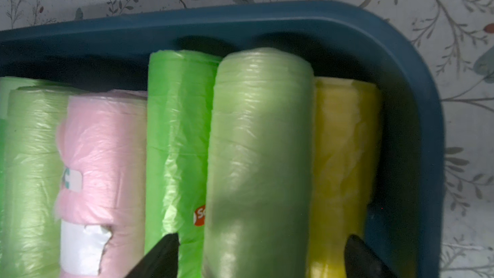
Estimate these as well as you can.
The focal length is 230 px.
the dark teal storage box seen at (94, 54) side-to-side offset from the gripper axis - Left: 5.2 inches
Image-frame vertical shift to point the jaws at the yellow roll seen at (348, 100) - Up
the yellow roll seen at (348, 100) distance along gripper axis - 1.6 inches
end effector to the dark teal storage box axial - 4.5 inches
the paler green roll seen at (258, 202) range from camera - 3.4 inches
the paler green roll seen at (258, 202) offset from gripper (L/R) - Left: 0.1 inches
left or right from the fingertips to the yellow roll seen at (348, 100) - Right
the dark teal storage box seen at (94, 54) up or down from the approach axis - Up
